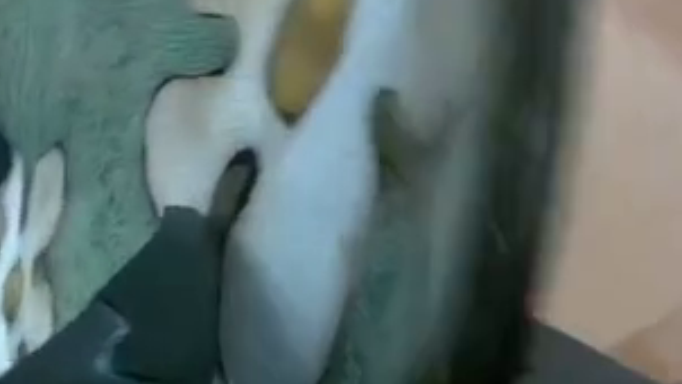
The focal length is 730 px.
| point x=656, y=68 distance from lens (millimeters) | 134 |
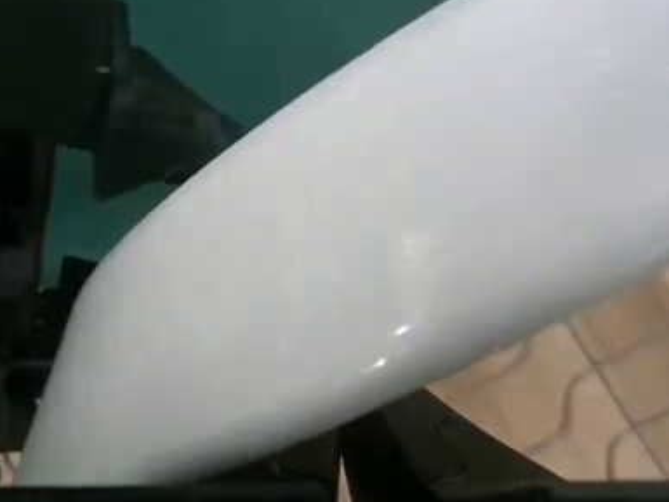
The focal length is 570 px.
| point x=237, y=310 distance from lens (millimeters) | 64 |
